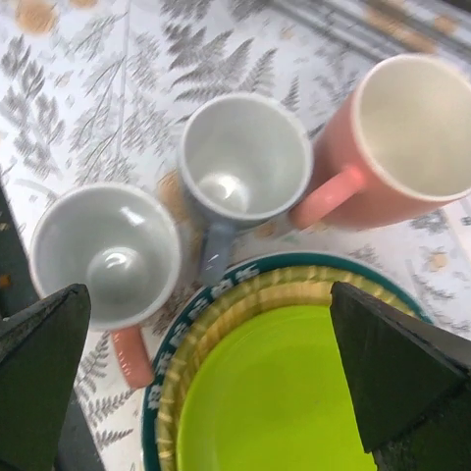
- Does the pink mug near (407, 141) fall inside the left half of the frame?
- No.
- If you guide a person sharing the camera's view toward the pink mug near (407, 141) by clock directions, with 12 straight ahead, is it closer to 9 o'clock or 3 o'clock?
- 3 o'clock.
